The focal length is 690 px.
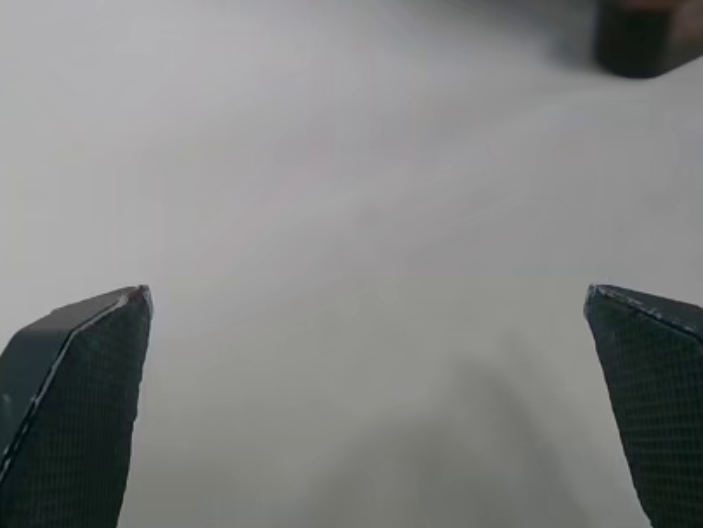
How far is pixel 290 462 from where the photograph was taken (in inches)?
4.31

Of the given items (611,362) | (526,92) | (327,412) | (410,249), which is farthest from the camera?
(526,92)

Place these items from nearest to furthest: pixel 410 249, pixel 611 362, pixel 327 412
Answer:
pixel 611 362 < pixel 327 412 < pixel 410 249

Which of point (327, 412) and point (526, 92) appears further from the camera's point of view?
point (526, 92)

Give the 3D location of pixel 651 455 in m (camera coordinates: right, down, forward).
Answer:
(0.037, 0.024, 0.087)

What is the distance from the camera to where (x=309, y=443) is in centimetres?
11.2

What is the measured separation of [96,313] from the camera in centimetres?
8.2

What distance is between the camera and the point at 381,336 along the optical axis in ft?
0.42

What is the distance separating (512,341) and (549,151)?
0.06 m

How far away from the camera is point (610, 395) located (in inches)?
3.84

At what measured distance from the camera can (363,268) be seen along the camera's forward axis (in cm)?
14.2

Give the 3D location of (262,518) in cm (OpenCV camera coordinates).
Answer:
(-1.3, 3.8, 10.2)

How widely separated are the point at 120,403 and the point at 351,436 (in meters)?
0.04

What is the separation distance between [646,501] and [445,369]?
4.1 centimetres

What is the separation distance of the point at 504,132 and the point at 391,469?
0.311 feet

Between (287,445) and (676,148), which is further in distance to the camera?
(676,148)

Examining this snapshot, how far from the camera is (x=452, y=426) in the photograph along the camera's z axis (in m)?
0.11

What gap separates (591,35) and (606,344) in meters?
0.13

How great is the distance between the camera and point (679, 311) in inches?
3.37

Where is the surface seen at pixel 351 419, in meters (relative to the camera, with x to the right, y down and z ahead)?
(0.000, 0.026, 0.116)

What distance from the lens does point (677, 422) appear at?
81 mm

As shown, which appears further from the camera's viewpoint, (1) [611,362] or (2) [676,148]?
(2) [676,148]

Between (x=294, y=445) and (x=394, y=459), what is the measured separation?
0.64 inches
